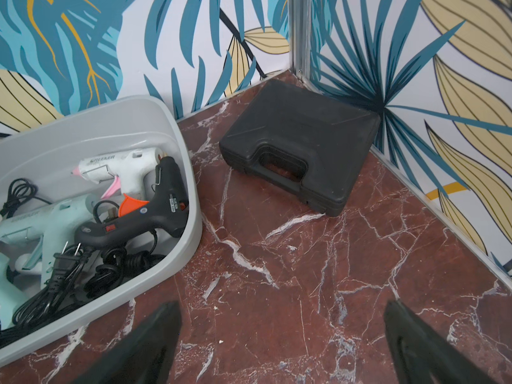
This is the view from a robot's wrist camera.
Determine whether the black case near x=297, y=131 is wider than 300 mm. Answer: no
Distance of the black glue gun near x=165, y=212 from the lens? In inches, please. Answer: 13.3
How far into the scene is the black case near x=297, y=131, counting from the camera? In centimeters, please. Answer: 36.7
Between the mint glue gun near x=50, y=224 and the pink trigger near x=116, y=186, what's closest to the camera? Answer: mint glue gun
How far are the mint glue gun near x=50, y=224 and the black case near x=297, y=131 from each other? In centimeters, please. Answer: 41.1
